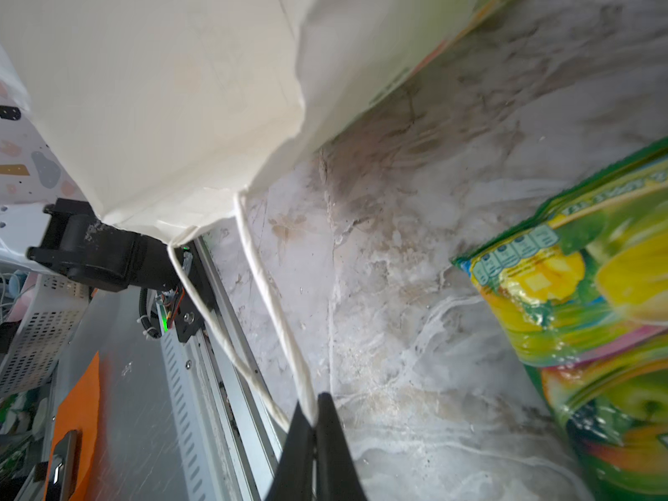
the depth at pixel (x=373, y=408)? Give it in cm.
Approx. 19.1cm.
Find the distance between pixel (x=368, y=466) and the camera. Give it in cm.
Approx. 18.2cm.
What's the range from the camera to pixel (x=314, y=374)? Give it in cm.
Approx. 22.4cm.
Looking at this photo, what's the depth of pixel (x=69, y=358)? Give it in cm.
Approx. 58.6cm.
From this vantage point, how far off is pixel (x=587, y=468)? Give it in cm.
Approx. 12.0cm.
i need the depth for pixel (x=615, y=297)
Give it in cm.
Approx. 12.1cm.
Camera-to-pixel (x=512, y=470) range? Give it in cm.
Approx. 14.5cm.
